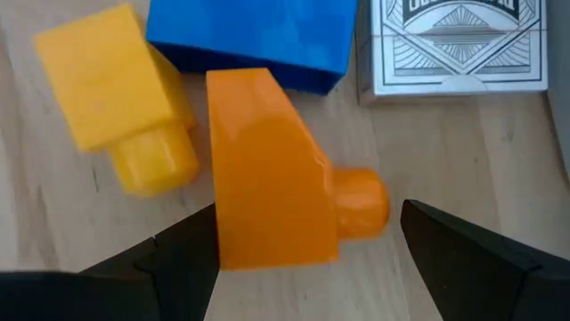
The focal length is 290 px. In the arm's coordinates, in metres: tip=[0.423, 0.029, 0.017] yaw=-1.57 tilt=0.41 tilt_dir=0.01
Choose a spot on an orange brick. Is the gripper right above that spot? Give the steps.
Orange brick: at (268, 169)
Spot straight below the gripper: (314, 211)
Gap right in the picture ≈ -0.016 m
Gap up in the picture ≈ 0.015 m
Picture right, in the arm's axes = (cos(yaw), sin(yaw)) = (cos(-1.57), sin(-1.57)) = (0.001, -1.000)
Picture up, in the arm's axes = (-sin(yaw), cos(yaw)) = (1.000, 0.001)
Move = gap right · picture right + gap up · picture up = -0.016 · (0.001, -1.000) + 0.015 · (1.000, 0.001) = (0.015, 0.016) m
Target = tip + move = (0.423, 0.029) + (0.015, 0.016) = (0.438, 0.045) m
Distance to move = √(0.015² + 0.016²) = 0.022 m
Lined up (within 0.02 m)? 0.022 ≥ 0.02, so no
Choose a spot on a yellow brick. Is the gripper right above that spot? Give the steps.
Yellow brick: at (117, 93)
Spot straight below the gripper: (314, 211)
Gap right in the picture ≈ -0.063 m
Gap up in the picture ≈ 0.038 m
Picture right, in the arm's axes = (cos(yaw), sin(yaw)) = (cos(-1.57), sin(-1.57)) = (0.001, -1.000)
Picture up, in the arm's axes = (-sin(yaw), cos(yaw)) = (1.000, 0.001)
Move = gap right · picture right + gap up · picture up = -0.063 · (0.001, -1.000) + 0.038 · (1.000, 0.001) = (0.038, 0.063) m
Target = tip + move = (0.423, 0.029) + (0.038, 0.063) = (0.461, 0.092) m
Distance to move = √(0.038² + 0.063²) = 0.074 m
Lined up (within 0.02 m)? 0.074 ≥ 0.02, so no
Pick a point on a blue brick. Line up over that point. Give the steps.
Blue brick: at (254, 37)
Spot straight below the gripper: (314, 211)
Gap right in the picture ≈ -0.021 m
Gap up in the picture ≈ 0.056 m
Picture right, in the arm's axes = (cos(yaw), sin(yaw)) = (cos(-1.57), sin(-1.57)) = (0.001, -1.000)
Picture up, in the arm's axes = (-sin(yaw), cos(yaw)) = (1.000, 0.001)
Move = gap right · picture right + gap up · picture up = -0.021 · (0.001, -1.000) + 0.056 · (1.000, 0.001) = (0.056, 0.021) m
Target = tip + move = (0.423, 0.029) + (0.056, 0.021) = (0.479, 0.050) m
Distance to move = √(0.056² + 0.021²) = 0.060 m
Lined up before moving (within 0.02 m)? 0.060 ≥ 0.02, so no
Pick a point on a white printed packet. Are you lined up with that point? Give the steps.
White printed packet: at (454, 45)
Spot straight below the gripper: (314, 211)
Gap right in the picture ≈ 0.051 m
Gap up in the picture ≈ 0.061 m
Picture right, in the arm's axes = (cos(yaw), sin(yaw)) = (cos(-1.57), sin(-1.57)) = (0.001, -1.000)
Picture up, in the arm's axes = (-sin(yaw), cos(yaw)) = (1.000, 0.001)
Move = gap right · picture right + gap up · picture up = 0.051 · (0.001, -1.000) + 0.061 · (1.000, 0.001) = (0.061, -0.051) m
Target = tip + move = (0.423, 0.029) + (0.061, -0.051) = (0.484, -0.022) m
Distance to move = √(0.061² + (-0.051)²) = 0.080 m
Lined up (within 0.02 m)? 0.080 ≥ 0.02, so no
